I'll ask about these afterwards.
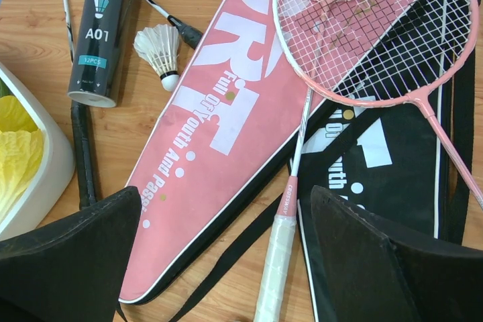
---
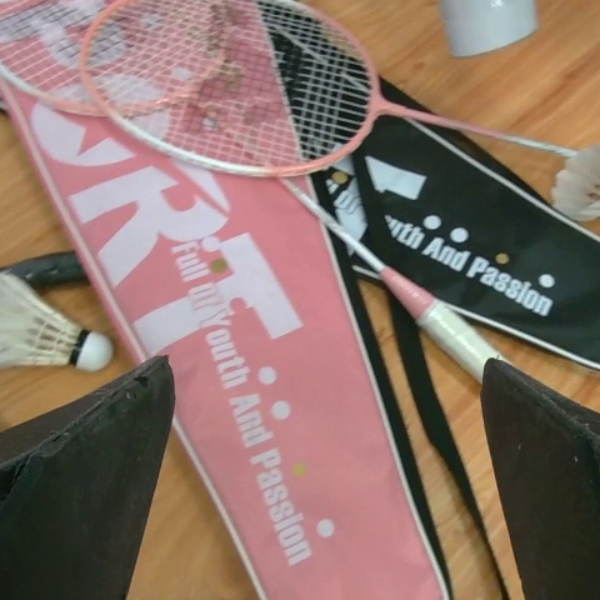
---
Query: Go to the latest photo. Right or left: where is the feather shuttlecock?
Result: Right.
